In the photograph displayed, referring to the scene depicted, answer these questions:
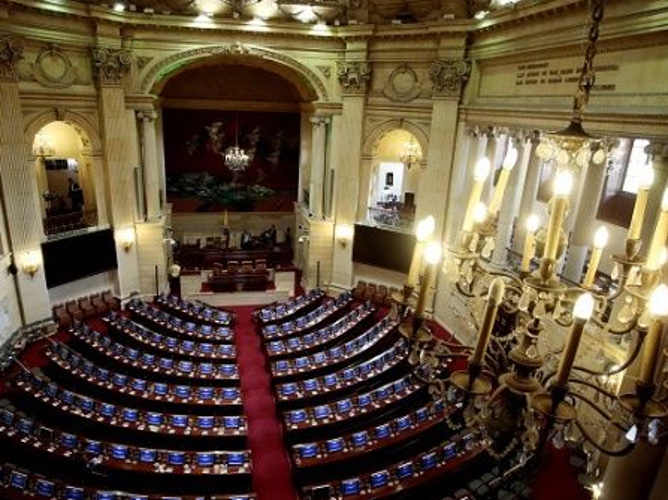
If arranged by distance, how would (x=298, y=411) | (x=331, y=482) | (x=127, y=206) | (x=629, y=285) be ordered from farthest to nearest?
1. (x=127, y=206)
2. (x=298, y=411)
3. (x=331, y=482)
4. (x=629, y=285)

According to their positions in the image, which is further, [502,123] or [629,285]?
[502,123]

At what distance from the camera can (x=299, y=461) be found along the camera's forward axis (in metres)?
7.99

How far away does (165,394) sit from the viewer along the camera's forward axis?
30.8ft

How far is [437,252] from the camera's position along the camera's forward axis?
3.54 m

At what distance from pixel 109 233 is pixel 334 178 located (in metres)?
7.25

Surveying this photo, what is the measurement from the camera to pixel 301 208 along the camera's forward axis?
18381mm

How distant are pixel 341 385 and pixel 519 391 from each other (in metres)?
7.41

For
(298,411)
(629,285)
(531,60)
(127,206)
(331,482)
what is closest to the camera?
(629,285)

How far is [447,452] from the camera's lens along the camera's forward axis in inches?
324

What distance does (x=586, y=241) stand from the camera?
35.8ft

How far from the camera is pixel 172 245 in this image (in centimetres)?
1720

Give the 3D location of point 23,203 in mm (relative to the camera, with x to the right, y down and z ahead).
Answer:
(-8057, -1202, 11715)

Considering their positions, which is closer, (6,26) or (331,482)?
(331,482)

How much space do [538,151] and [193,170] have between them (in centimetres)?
1700

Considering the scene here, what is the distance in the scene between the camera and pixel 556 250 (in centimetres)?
340

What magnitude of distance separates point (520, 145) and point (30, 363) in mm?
13170

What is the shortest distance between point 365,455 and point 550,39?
30.4 ft

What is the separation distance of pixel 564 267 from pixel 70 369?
11020 mm

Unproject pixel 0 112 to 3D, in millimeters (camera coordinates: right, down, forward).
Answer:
(-8080, -3338, 10917)

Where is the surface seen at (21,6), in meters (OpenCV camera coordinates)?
(-7.47, -5.83, 10.81)

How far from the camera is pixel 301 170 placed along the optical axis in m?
19.3
